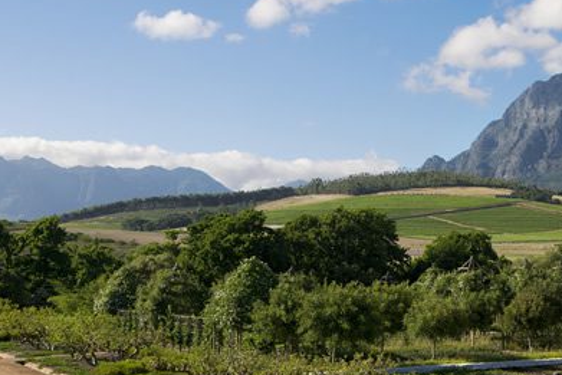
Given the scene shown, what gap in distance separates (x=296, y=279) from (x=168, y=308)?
24.1 ft

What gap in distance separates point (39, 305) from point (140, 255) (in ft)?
27.1

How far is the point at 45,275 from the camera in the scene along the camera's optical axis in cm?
6915

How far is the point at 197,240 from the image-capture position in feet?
201

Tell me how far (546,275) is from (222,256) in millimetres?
22128

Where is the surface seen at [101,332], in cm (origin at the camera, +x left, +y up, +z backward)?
(705, -575, -3367)

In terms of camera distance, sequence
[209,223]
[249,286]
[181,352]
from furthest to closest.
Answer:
[209,223] → [249,286] → [181,352]

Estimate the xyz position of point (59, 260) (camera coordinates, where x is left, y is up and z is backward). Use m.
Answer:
(17.82, -6.00, -69.68)

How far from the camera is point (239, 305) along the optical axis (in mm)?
37976

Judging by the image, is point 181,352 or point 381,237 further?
point 381,237

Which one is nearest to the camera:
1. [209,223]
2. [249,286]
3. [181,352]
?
[181,352]

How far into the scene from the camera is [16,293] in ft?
200

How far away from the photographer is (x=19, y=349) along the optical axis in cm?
4191

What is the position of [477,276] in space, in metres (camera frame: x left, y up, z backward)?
(-11.75, -5.32, -49.25)

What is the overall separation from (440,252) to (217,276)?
77.0 ft

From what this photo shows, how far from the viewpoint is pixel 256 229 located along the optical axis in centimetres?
5977

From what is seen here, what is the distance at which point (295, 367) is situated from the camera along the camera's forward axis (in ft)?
71.7

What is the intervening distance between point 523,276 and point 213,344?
2163 centimetres

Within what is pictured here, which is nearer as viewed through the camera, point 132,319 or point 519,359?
point 519,359

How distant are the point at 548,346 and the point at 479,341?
14.9 ft

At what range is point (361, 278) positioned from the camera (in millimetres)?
64509

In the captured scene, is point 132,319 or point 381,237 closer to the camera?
point 132,319

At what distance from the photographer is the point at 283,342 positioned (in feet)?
118
